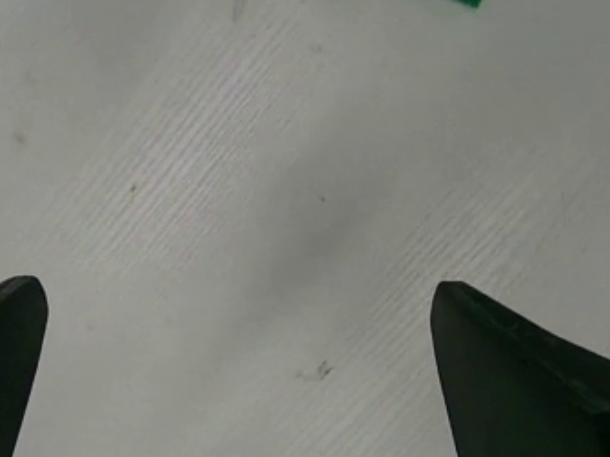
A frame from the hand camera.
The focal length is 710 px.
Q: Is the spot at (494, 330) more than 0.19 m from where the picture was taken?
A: No
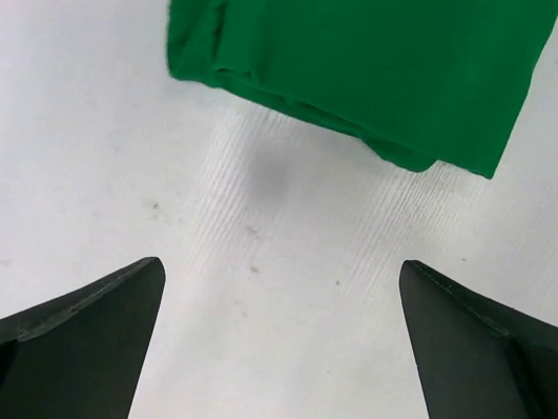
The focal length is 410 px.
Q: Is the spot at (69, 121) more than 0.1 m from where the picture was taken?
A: Yes
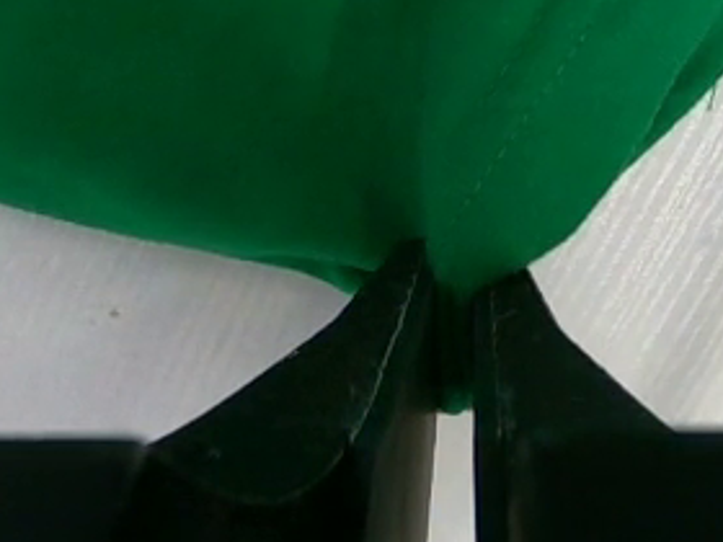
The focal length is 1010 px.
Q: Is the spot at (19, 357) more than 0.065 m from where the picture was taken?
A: Yes
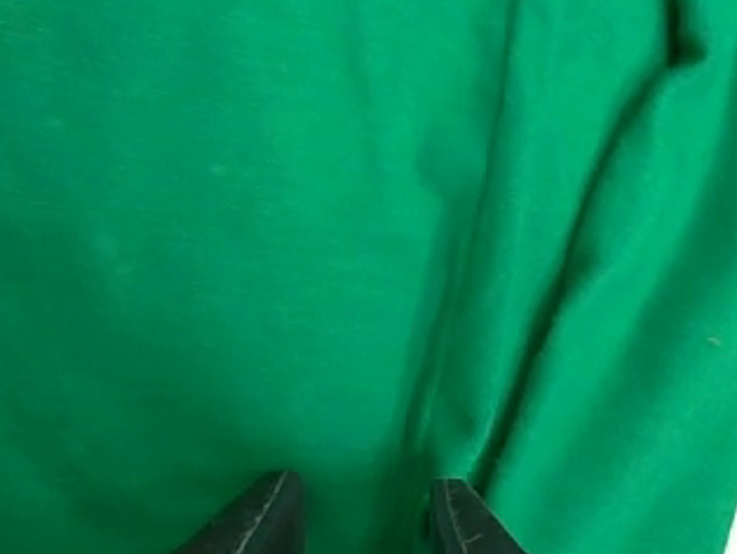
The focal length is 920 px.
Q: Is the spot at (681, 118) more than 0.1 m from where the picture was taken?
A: Yes
